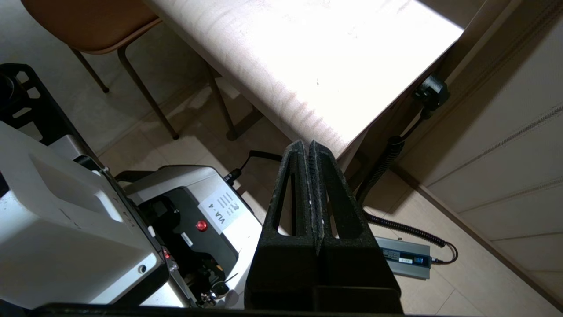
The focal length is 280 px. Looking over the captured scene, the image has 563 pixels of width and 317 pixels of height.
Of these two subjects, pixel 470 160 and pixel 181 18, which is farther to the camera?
pixel 470 160

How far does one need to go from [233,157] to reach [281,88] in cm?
84.8

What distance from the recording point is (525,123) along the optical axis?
0.516 m

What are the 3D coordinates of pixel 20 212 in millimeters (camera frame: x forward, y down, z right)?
(212, 42, -204)

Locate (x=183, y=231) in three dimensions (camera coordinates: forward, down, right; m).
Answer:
(0.762, 0.200, -0.278)

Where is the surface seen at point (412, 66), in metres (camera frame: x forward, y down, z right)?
(0.303, -0.099, 0.136)

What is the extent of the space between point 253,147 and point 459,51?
88.7cm

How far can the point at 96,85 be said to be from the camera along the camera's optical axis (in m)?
1.275

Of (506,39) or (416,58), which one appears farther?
(506,39)

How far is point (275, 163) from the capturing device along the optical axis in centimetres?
111.4

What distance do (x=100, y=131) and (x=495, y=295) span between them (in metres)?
1.616

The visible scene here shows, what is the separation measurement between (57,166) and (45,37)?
5.038 ft

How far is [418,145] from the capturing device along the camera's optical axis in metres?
0.814

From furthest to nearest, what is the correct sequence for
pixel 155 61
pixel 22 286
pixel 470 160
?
1. pixel 155 61
2. pixel 470 160
3. pixel 22 286

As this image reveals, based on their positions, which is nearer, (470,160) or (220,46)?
(220,46)

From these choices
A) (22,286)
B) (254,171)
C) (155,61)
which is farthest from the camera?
(155,61)

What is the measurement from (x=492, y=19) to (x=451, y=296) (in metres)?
0.953

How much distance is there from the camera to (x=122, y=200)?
46.6cm

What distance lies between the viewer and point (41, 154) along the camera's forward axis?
0.310 meters

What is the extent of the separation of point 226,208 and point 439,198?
71.1 centimetres

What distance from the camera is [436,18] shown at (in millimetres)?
326

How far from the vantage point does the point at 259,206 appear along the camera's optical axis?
104.8cm

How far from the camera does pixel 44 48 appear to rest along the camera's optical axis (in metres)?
1.369
